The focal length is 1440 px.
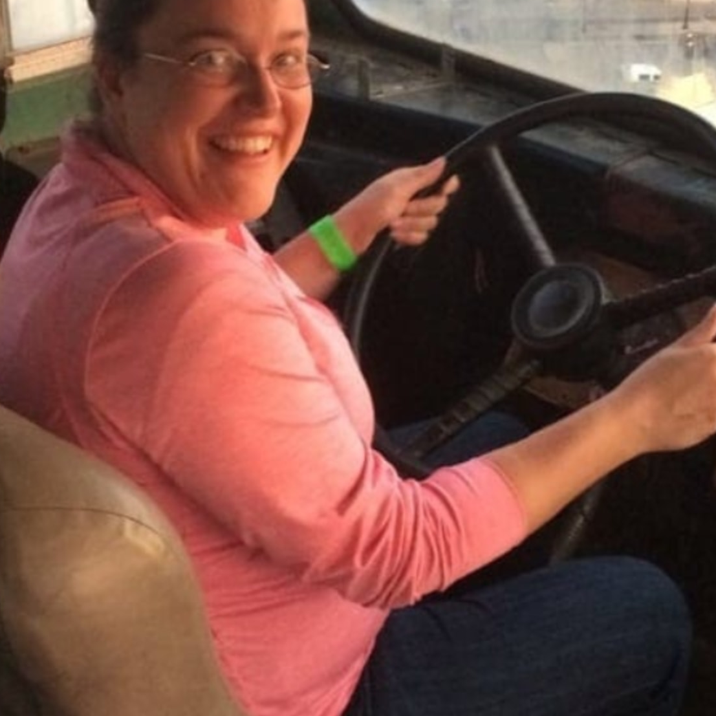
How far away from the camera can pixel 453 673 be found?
4.53 feet

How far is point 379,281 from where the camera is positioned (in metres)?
2.23

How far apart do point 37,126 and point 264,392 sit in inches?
51.6

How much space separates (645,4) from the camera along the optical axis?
2.27m

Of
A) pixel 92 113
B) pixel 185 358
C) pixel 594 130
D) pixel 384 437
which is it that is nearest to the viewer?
pixel 185 358

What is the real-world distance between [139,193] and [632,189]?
926 mm

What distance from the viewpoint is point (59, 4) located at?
2.32m

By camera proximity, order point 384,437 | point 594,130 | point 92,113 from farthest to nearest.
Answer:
1. point 594,130
2. point 384,437
3. point 92,113

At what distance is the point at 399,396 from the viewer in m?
2.31

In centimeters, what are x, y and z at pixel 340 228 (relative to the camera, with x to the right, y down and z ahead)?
(-2, -16, 178)

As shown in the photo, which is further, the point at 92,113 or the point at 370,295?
the point at 370,295

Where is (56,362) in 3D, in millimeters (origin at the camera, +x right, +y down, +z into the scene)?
(-243, 4, 1154)

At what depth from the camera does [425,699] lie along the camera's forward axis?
1.36 m

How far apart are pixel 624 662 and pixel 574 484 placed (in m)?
0.23

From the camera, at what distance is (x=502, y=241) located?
207 centimetres

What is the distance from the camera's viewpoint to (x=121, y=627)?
100 centimetres

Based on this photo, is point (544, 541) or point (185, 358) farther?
point (544, 541)

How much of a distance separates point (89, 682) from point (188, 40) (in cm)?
56

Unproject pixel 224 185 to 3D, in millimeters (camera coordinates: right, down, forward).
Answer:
(-117, -151, 1260)

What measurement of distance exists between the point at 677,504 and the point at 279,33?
1041mm

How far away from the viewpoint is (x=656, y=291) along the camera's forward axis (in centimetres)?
159

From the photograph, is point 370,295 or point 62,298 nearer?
point 62,298

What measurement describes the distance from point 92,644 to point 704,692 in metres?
1.43
